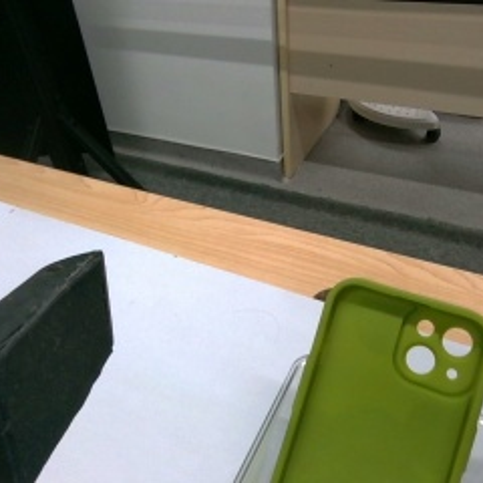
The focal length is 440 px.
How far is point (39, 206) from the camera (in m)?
0.505
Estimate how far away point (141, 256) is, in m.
0.393
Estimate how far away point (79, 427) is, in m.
0.273
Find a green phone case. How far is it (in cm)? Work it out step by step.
Location: (383, 423)
Endpoints: (304, 376), (476, 425)
Span in the image = √((476 − 304)² + (425 − 376)²) = 179 px
Real span ≈ 7.6 cm
Distance = focal length × real span ÷ span in the image = 440 × 7.6 ÷ 179 = 18.7 cm
